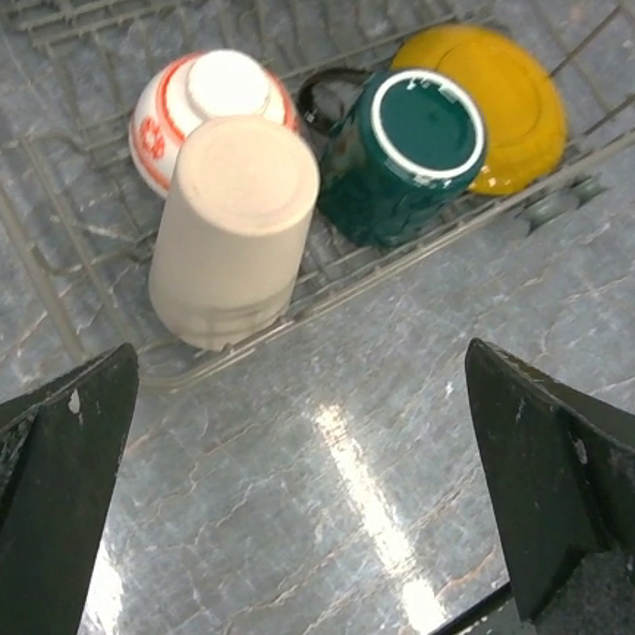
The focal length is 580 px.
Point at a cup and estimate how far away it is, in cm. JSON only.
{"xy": [232, 226], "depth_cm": 23.0}
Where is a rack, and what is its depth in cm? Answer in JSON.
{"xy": [21, 226], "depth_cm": 33.9}
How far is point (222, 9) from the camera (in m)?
0.431
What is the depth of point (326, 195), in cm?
38.0
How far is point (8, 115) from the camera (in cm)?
37.4
